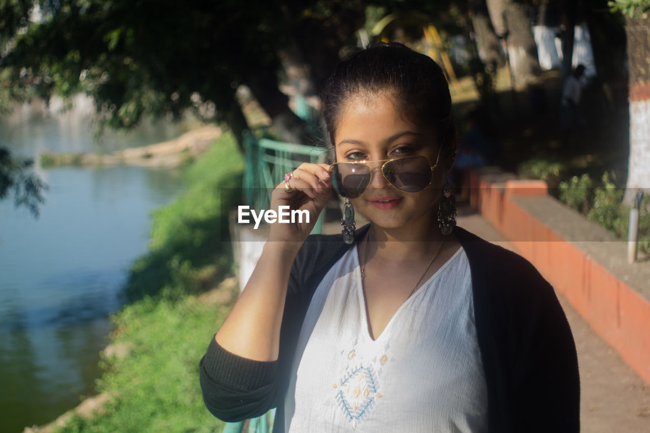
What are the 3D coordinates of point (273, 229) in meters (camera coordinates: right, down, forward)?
(-0.10, 0.03, 1.43)

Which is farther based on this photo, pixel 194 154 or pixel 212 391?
pixel 194 154

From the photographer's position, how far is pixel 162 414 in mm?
6504

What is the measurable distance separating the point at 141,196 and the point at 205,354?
836 inches

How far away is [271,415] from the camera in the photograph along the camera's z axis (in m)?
2.13

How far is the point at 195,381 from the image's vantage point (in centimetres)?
688

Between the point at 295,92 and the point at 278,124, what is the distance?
14.0 m

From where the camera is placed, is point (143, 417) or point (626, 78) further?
point (626, 78)

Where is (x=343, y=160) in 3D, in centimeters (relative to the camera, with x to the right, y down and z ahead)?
(4, -11, 140)

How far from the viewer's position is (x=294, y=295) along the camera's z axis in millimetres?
1468

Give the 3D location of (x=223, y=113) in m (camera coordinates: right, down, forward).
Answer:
(-1.54, -1.56, 10.57)

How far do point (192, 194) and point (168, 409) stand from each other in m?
11.8

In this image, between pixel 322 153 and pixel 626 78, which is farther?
pixel 626 78

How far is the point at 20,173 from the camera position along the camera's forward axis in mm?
9018

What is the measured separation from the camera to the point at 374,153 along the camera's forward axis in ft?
4.52

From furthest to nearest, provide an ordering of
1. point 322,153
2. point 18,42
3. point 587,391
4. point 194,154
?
1. point 194,154
2. point 18,42
3. point 587,391
4. point 322,153

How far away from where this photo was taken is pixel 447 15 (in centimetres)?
2191

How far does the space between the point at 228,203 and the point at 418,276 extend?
382 inches

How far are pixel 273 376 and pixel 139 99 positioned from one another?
836 cm

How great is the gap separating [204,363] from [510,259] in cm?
64

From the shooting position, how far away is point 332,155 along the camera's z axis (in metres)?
1.48

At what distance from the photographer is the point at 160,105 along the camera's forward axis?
9535 mm

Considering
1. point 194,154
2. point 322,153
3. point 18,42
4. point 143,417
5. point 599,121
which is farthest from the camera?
point 194,154
